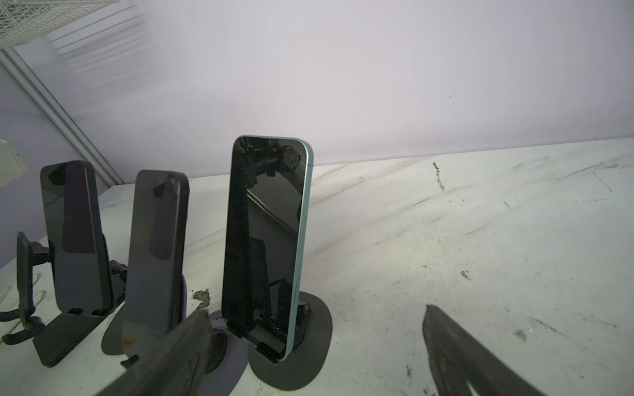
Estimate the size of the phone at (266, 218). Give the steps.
True size ≈ 14.4 cm
Opposite edges: (254, 345), (274, 137)
Size in pixels = √((274 − 254)² + (345 − 137)²) = 209 px
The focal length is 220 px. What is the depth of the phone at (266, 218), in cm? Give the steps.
Depth = focal length × true size / size in pixels = 220 × 14.4 / 209 = 15.2 cm
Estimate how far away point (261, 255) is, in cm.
16.2
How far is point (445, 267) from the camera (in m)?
0.236
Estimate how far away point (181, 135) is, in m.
0.529
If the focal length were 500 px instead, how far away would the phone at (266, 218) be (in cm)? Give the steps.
Depth = focal length × true size / size in pixels = 500 × 14.4 / 209 = 34.4 cm
